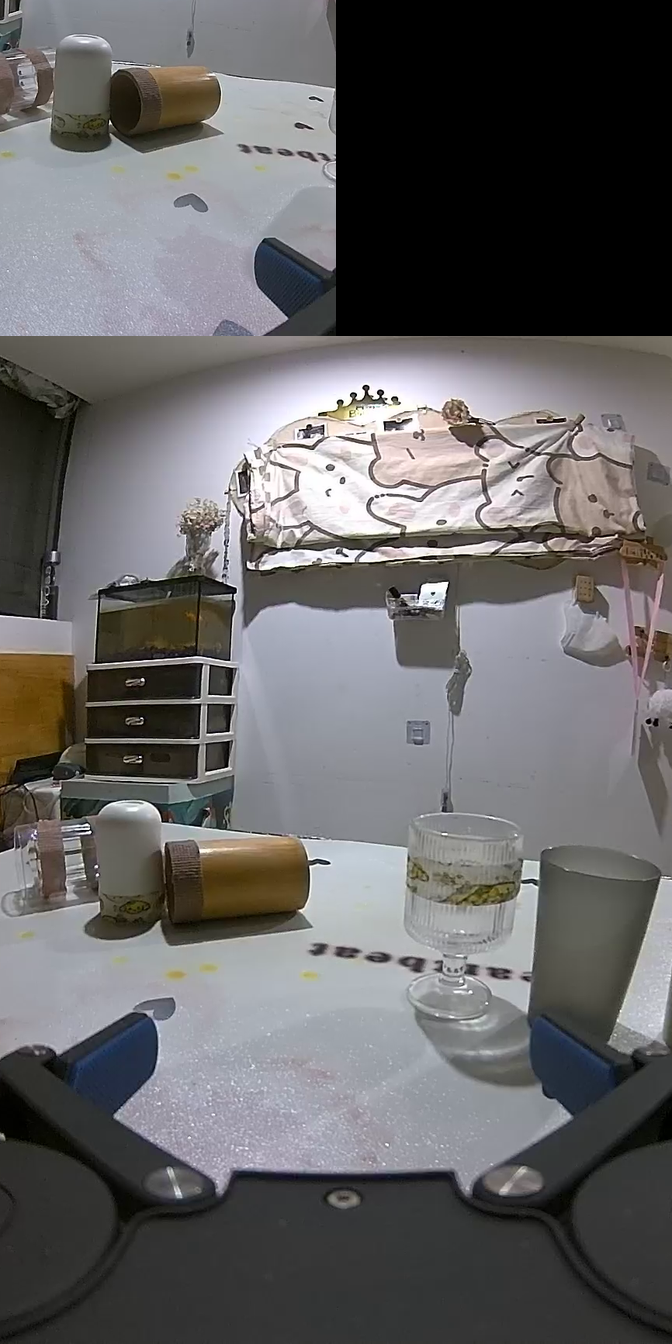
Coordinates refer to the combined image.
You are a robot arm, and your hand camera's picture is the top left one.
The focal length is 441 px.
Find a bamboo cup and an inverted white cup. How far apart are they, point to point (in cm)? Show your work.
Bamboo cup: pixel (164, 100), depth ~ 45.9 cm
Inverted white cup: pixel (83, 93), depth ~ 45.1 cm
Difference in the image plane ~ 8.5 cm
Depth difference = 45.9 - 45.1 = 0.8 cm
Straight-line distance = sqrt(difference in the image plane**2 + depth difference**2) = sqrt(8.5**2 + 0.8**2) = 8.5 cm
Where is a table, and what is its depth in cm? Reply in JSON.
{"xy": [53, 239], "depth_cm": 29.8}
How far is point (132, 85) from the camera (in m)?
0.474
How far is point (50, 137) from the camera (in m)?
0.462
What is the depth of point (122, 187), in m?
0.374
